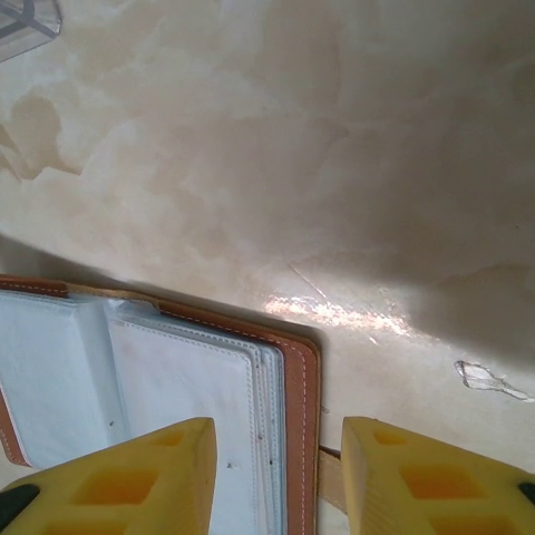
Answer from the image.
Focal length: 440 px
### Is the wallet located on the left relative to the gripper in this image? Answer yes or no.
Yes.

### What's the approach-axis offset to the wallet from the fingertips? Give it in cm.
About 7 centimeters.

